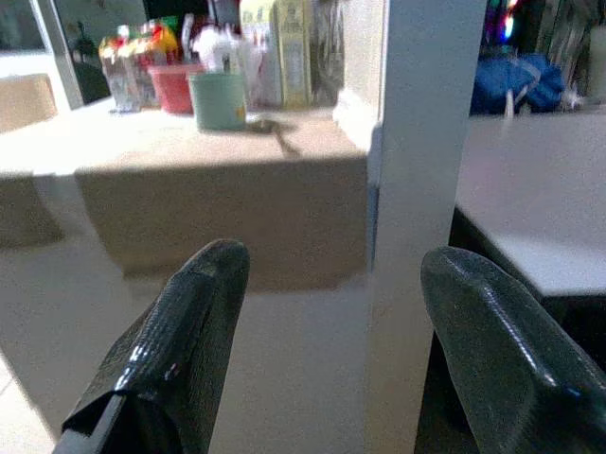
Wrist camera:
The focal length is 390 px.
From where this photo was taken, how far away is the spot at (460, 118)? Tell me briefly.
Estimated at 38.4 centimeters.
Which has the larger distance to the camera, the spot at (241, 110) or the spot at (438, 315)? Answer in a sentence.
I think the spot at (241, 110).
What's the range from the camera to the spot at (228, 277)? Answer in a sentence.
The spot at (228, 277) sits about 8.2 centimeters away.
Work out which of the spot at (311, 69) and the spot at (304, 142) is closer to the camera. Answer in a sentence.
The closer one is the spot at (304, 142).
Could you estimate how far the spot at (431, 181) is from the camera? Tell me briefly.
Approximately 41.8 centimeters.
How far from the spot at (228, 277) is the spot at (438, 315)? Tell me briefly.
Straight line: 5.2 centimeters.
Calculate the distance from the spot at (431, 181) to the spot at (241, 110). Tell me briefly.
About 28.1 centimeters apart.
